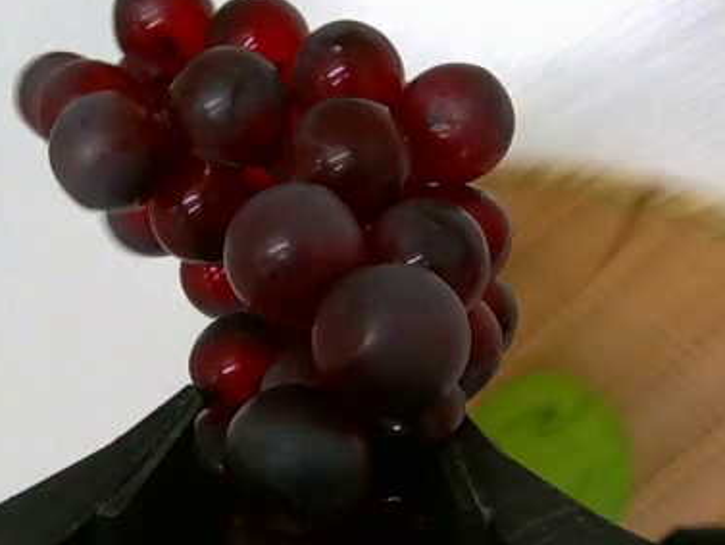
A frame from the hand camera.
Prompt: How far is the spot at (702,382) from me, looking through this camera? Reply in plain English.
Response: The camera is 30.7 centimetres from the spot at (702,382).

Prompt: Which is farther from the spot the photo was taken from, the spot at (312,509) or the spot at (258,386)? Reply in plain English.
Response: The spot at (258,386) sits farther back.

Prompt: depth from camera for the spot at (268,291)
Reply in plain English.
Response: The camera is 11.3 centimetres from the spot at (268,291).

Prompt: How far is the spot at (452,503) from where the picture was taken? Reply in plain English.
Response: 9.6 centimetres or so.

Prompt: Roughly how far is the spot at (702,382) from the spot at (312,509) in the actual scene? Reply in plain English.
Response: It comes to 25.2 centimetres.

Prompt: The spot at (160,434) — depth? Reply in plain English.
Response: Somewhere near 11.4 centimetres.

Prompt: what's the real distance the spot at (160,434) to the spot at (268,291)
Reply in plain English.
Response: roughly 2.8 centimetres

Prompt: How far away from the viewer does the spot at (300,341) sit? Reply in plain English.
Response: About 12.8 centimetres.

